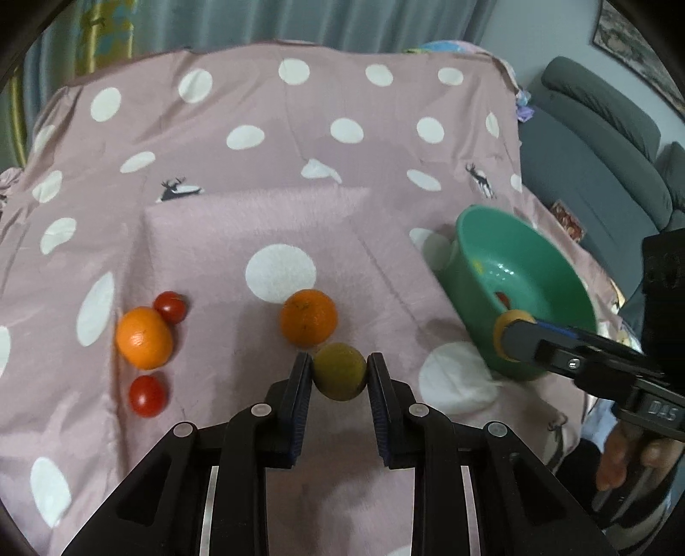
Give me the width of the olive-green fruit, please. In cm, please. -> about 2.3 cm
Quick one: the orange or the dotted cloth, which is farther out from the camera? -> the dotted cloth
